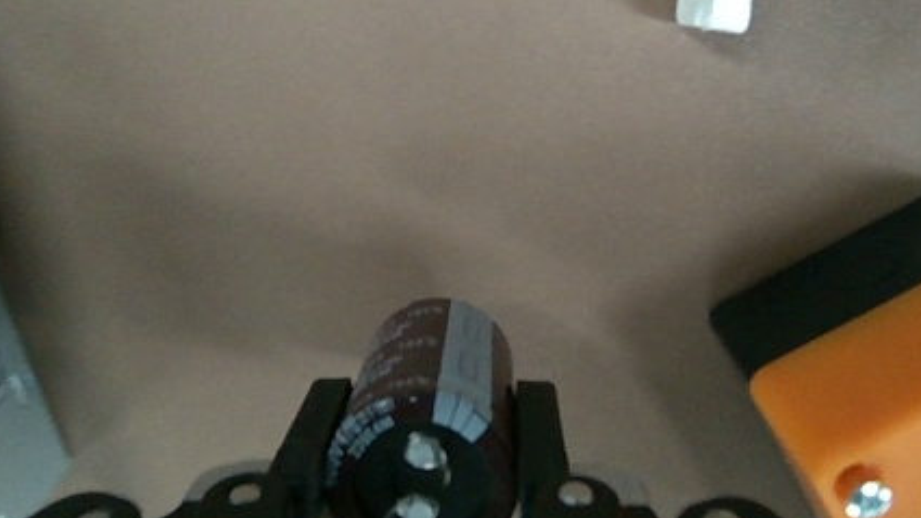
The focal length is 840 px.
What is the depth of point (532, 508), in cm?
11.9
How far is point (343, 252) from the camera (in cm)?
19.2
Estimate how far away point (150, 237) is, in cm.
18.9
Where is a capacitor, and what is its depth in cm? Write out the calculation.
Location: (421, 458)
Opposite edges: (336, 433), (512, 433)
Apparent size = 512 - 336 = 176 px
Real size ≈ 2.8 cm
Distance from the camera = focal length · real size / apparent size = 840 · 2.8 / 176 = 13.4 cm
